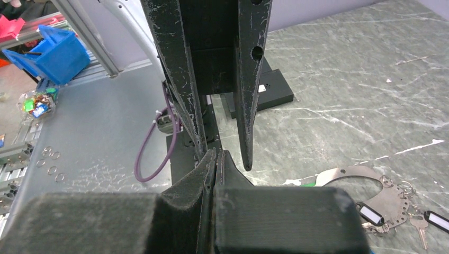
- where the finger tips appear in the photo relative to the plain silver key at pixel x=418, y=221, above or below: above
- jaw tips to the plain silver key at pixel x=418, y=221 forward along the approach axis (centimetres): 4.1
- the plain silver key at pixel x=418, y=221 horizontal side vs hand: right
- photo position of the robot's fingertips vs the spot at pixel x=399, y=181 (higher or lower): higher
